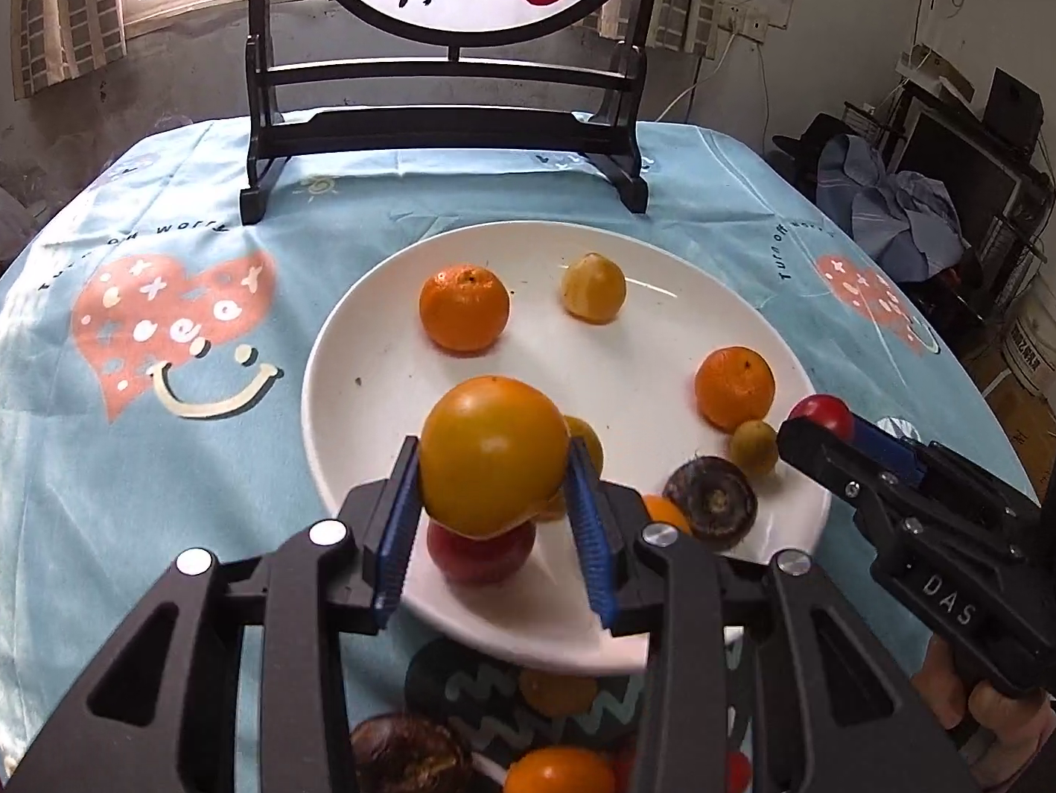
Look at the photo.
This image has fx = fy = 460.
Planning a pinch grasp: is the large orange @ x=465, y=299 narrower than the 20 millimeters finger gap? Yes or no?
No

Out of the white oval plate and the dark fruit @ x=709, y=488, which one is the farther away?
The white oval plate

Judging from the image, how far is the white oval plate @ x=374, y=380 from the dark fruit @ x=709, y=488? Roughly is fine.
Roughly 161 millimeters

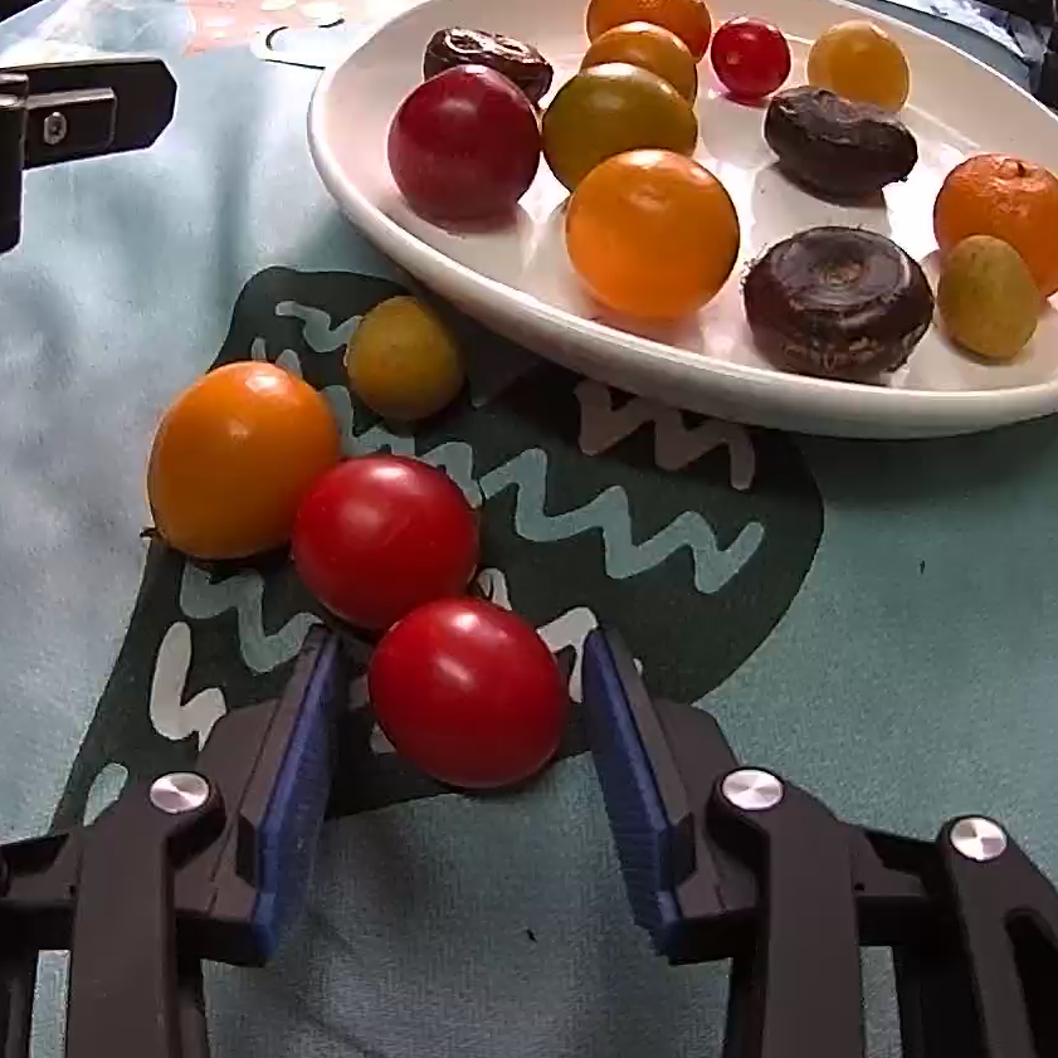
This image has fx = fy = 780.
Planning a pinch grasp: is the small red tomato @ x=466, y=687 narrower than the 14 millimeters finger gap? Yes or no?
No

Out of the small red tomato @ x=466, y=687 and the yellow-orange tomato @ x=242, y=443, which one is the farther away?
The yellow-orange tomato

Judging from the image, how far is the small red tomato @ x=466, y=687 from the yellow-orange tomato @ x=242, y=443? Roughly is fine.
Roughly 58 millimeters

